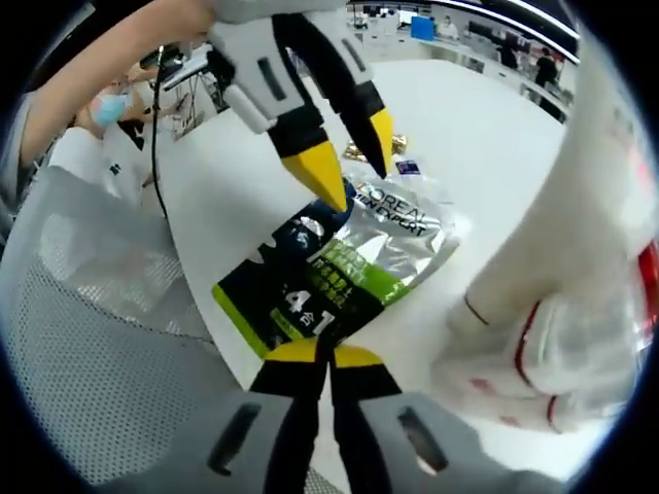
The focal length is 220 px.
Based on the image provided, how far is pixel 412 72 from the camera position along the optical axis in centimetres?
40.8

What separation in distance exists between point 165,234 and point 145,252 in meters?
0.035

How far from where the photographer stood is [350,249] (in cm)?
14.8

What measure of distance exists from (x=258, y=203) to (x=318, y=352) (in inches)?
5.57

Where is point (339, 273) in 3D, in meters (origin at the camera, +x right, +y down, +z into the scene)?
(0.007, 0.017, 0.141)

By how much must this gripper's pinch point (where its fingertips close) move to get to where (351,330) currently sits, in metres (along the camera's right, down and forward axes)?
(0.003, -0.005, -0.004)

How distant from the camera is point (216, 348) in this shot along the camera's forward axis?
12.8cm

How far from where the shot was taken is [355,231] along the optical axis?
15.5cm

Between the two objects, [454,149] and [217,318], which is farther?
[454,149]

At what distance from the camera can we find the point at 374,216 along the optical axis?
0.157 metres

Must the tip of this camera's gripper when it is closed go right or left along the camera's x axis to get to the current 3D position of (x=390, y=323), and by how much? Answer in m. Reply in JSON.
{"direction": "right", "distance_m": 0.027}

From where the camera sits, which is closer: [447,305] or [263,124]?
[263,124]

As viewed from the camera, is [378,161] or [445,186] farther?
[445,186]

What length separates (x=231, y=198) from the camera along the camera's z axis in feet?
0.644

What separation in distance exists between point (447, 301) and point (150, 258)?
27.9cm

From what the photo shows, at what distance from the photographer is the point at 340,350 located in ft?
0.318

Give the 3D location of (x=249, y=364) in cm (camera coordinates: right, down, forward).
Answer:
(-5.0, 7.6, 11.8)

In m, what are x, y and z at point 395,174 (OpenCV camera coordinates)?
(0.064, -0.068, 0.189)

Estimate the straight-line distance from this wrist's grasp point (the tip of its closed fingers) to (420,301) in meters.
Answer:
0.053

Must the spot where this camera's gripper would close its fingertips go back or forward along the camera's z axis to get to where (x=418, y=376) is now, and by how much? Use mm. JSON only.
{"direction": "back", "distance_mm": 23}

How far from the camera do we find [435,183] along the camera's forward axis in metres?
0.181

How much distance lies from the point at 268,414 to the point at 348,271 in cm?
10.4

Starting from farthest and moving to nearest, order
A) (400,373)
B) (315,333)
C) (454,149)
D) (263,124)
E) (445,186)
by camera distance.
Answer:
1. (454,149)
2. (445,186)
3. (315,333)
4. (400,373)
5. (263,124)

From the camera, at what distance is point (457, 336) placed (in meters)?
0.113

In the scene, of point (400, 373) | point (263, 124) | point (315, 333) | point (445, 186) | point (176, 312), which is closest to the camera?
point (263, 124)

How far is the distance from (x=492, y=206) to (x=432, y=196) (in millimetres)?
67

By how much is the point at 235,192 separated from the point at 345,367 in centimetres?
18.8
